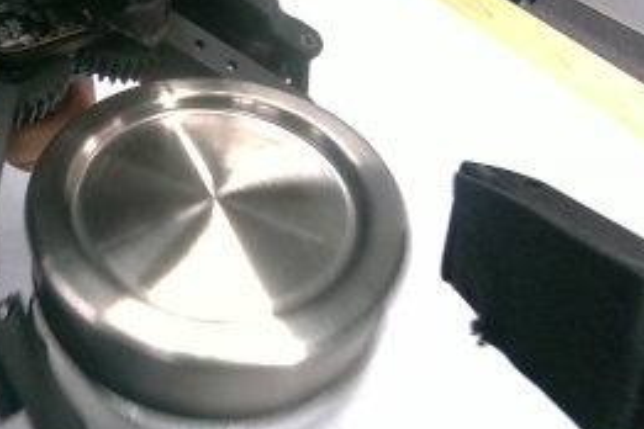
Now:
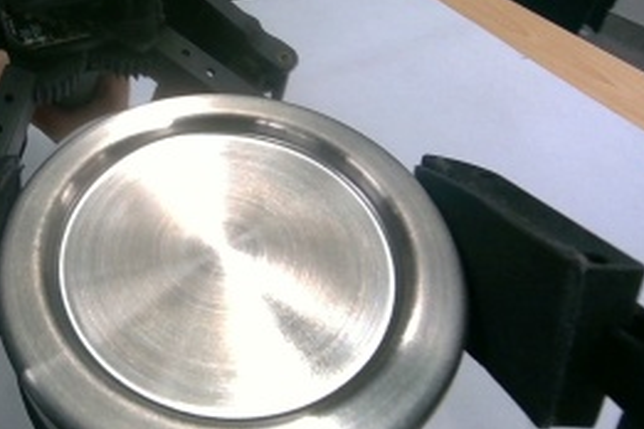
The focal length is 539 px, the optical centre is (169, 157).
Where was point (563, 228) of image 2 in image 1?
on the gripper
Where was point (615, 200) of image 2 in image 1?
[586, 192]
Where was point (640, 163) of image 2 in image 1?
[606, 153]
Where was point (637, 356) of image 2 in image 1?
on the gripper
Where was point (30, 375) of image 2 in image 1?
on the gripper
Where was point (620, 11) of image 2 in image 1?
out of view
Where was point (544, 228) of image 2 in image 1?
on the gripper
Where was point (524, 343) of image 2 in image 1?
on the gripper
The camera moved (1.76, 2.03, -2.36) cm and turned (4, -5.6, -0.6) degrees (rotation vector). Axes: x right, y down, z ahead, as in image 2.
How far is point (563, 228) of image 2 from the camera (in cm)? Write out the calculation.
Same point in image 1: it moves with the camera, so can't triangulate
Estimated depth ~ 7.1 cm
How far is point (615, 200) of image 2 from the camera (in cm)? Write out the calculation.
Same point in image 1: (586, 192)
Lens distortion: small
Without the rotation = (586, 192) rotated by (-4, 5.6, 0.6) degrees = (681, 240)
Shift in x = 681 - 615 = 66 px
Pixels from centre = 681 - 169 = 512 px
Depth = (focal length * move right - pixels from centre * move ahead) / shift = (539 * 1.76 - 512 * (-2.36)) / 66 = (948.64 - (-1208.32)) / 66 = 2156.96 / 66 = 32.7 cm
